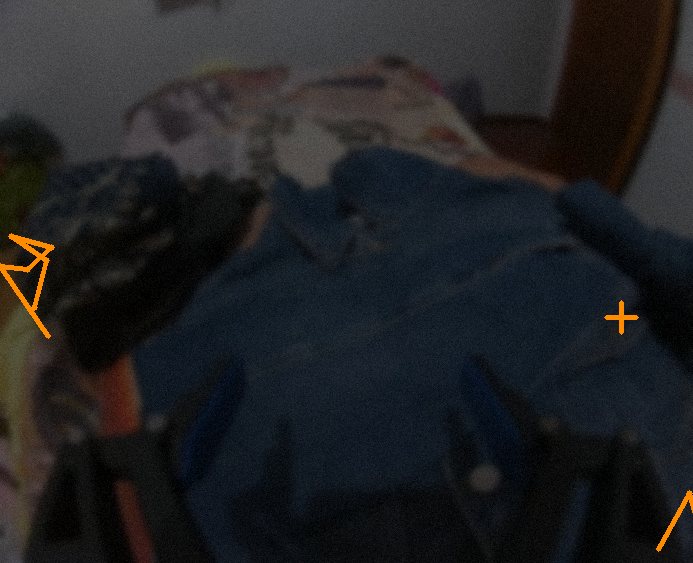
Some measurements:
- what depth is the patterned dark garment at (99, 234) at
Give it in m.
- 0.198 m
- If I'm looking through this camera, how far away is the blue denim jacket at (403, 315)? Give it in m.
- 0.208 m
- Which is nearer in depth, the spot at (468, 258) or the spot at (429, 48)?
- The spot at (468, 258)
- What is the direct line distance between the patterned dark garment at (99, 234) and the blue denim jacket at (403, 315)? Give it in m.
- 0.254 m
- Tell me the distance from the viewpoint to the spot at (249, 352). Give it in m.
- 0.216 m
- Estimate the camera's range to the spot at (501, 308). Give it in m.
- 0.184 m
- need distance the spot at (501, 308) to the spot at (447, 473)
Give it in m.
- 0.107 m
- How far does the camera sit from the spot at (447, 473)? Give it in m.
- 0.135 m
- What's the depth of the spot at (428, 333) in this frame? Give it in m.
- 0.193 m
